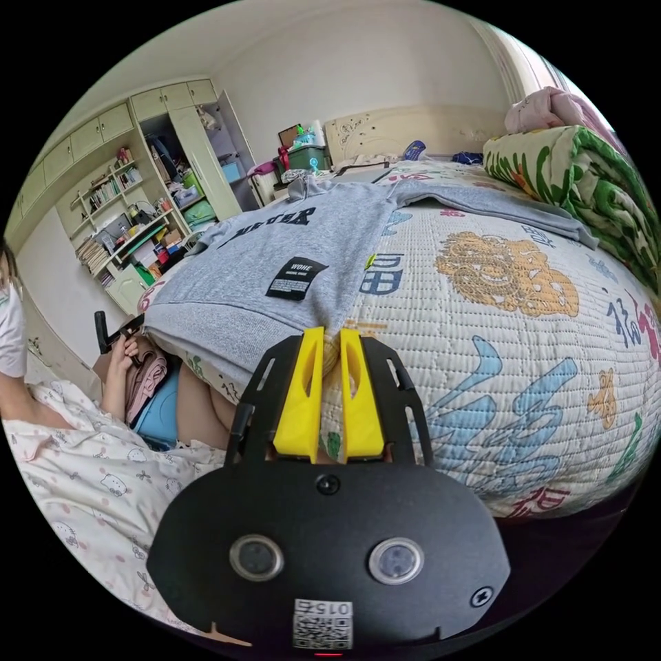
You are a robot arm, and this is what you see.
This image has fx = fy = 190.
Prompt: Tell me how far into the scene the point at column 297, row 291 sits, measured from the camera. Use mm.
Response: 258

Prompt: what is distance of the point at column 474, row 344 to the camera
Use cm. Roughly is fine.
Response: 16

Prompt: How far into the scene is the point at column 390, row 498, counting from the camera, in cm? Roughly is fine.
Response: 4

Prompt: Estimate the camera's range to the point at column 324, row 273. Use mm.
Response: 279

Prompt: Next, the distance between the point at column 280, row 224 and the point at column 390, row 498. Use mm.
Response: 628

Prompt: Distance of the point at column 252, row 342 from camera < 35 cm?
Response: yes

